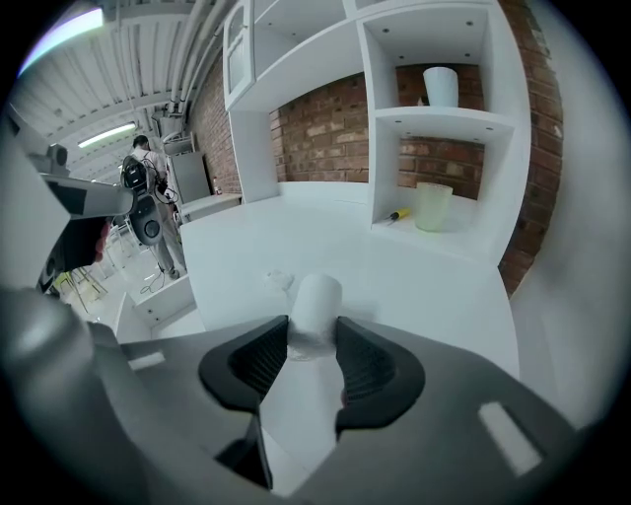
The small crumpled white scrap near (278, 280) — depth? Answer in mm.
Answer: The depth is 216 mm.
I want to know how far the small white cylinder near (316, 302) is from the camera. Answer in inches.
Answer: Maybe 4.4 in.
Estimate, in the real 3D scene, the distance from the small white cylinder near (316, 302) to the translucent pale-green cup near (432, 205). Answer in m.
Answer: Around 0.316 m.
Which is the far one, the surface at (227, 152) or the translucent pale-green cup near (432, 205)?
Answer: The surface at (227, 152) is more distant.
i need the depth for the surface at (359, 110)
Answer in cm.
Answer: Estimated at 47.1 cm.
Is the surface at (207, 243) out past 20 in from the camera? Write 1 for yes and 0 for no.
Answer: 0
